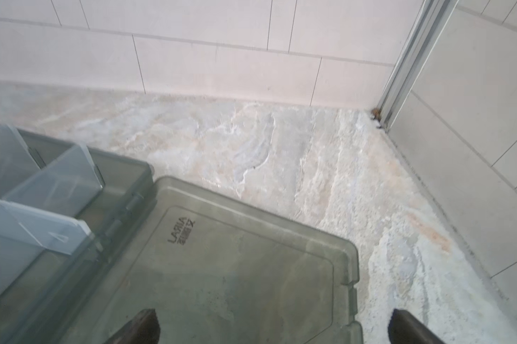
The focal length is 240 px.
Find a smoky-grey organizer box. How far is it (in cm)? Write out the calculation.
Location: (244, 278)
Edges: (7, 257), (357, 257)
Apparent span = 357 - 7 = 350 px
Physical span ≈ 29.3 cm
Distance from the camera = focal length · physical span / apparent span = 240 · 29.3 / 350 = 20.1 cm
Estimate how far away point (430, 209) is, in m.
0.305
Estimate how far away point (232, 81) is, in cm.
43.5
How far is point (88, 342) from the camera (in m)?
0.165
